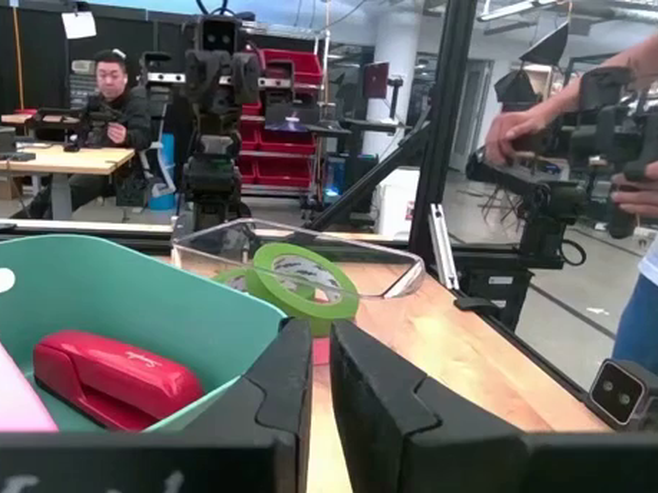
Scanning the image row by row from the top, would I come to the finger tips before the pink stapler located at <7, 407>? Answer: Yep.
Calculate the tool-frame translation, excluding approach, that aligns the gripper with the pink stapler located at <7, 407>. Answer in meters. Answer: Move 0.166m to the left and 0.112m down.
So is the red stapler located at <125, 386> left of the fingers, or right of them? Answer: Looks like left.
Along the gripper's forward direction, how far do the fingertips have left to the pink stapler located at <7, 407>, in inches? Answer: That'd be 4.8in.
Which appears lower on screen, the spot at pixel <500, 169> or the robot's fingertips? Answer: The robot's fingertips are lower in the 2D image.
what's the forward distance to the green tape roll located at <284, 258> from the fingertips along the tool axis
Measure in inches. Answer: That'd be 15.2in.
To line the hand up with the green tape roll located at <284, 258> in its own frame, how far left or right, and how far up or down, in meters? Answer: Go 0.007m to the left and 0.116m down.
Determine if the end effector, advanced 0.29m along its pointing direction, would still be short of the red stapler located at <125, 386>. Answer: nope
